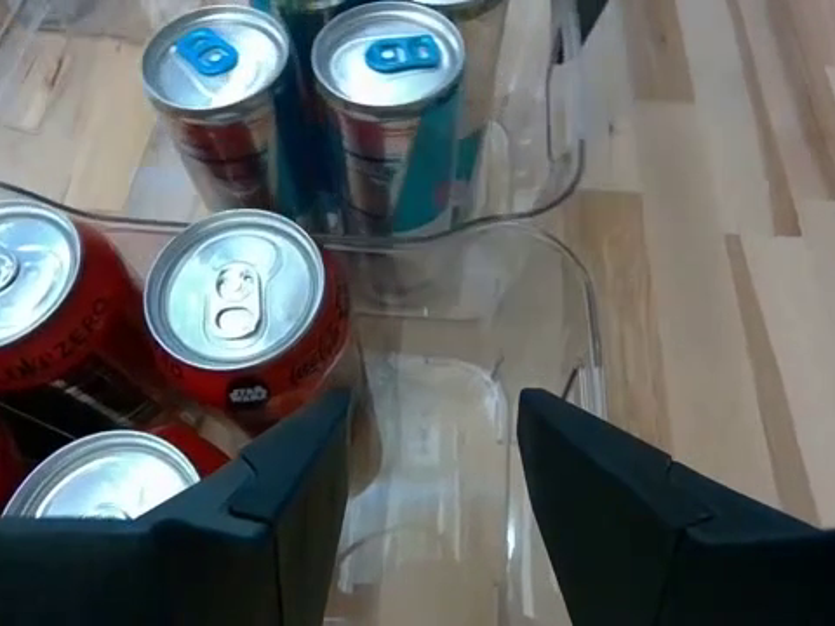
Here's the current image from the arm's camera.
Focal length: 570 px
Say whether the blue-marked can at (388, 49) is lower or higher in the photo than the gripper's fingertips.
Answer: higher
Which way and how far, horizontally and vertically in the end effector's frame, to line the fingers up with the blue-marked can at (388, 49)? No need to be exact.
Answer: left 9 mm and up 76 mm
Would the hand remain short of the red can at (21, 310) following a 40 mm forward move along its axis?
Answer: yes
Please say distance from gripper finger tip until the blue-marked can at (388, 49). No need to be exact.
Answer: approx. 138 mm
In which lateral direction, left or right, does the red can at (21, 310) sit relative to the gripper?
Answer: left
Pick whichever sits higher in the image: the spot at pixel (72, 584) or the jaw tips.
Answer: the jaw tips
